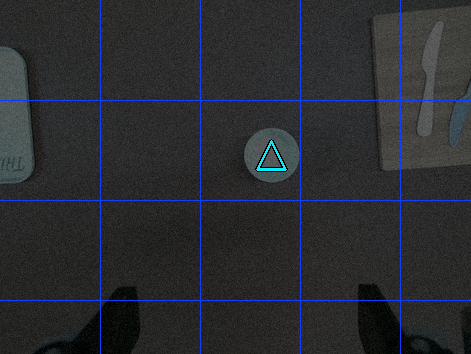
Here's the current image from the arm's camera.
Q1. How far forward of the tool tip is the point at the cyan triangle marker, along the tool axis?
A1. 0.411m

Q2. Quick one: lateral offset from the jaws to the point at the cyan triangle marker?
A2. right 0.014m

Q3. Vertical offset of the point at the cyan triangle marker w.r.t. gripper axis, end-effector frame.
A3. up 0.011m

